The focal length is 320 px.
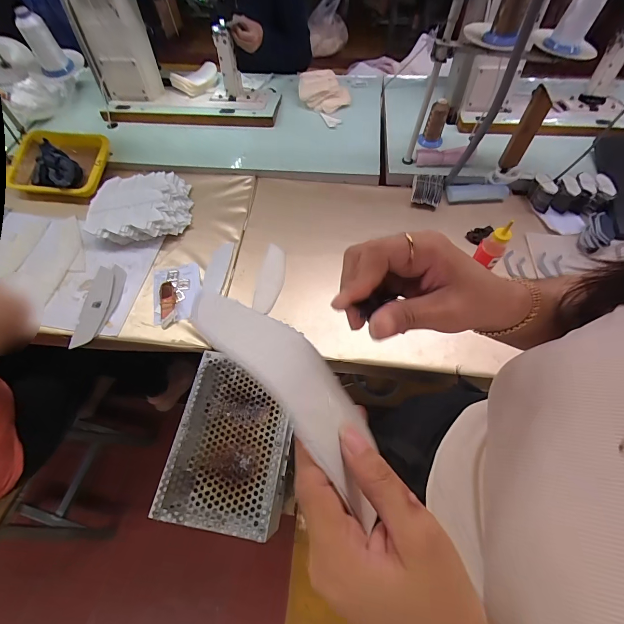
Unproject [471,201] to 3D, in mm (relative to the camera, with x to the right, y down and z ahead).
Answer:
(417, -290, 844)

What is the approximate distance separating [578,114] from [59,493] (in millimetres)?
2089

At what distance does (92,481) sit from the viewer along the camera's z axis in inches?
48.05

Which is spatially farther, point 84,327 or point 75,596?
point 75,596

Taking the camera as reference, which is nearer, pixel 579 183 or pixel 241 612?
pixel 579 183

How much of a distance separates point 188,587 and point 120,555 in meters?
0.260

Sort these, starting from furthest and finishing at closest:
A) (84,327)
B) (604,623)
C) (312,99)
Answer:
(312,99) → (84,327) → (604,623)

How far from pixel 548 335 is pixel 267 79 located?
1186mm

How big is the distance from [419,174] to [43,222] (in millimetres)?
979

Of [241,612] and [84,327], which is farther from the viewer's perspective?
[241,612]

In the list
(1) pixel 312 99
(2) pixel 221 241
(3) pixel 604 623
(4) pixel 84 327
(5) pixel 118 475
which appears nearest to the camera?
(3) pixel 604 623

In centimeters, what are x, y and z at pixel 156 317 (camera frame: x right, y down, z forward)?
(-33.8, 1.2, 70.3)

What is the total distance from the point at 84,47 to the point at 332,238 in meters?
0.934

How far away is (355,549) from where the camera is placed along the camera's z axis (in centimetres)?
14.3

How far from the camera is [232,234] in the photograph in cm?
80.6

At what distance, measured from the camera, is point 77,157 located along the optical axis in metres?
0.896

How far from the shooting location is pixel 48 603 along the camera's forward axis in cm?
104.6

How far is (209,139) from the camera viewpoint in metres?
1.020

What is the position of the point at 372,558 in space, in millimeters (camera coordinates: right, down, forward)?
(27, 109, 143)

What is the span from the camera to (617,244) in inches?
29.96

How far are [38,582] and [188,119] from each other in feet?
5.185

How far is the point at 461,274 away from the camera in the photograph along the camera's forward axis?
19.9 cm

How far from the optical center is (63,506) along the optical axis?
1.092m
